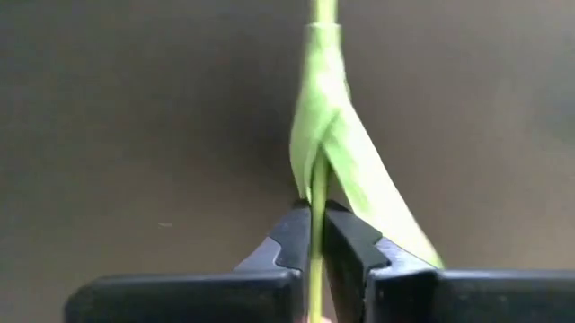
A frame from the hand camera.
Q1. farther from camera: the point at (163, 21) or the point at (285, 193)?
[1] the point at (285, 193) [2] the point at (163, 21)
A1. [1] the point at (285, 193)

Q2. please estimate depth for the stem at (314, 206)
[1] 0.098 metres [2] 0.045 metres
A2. [1] 0.098 metres

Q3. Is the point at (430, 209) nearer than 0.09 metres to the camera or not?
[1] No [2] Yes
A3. [1] No

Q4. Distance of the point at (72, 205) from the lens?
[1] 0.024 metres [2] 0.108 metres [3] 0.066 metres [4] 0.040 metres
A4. [2] 0.108 metres

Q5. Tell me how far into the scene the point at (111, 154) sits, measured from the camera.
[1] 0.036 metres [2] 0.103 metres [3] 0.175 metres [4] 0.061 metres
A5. [2] 0.103 metres

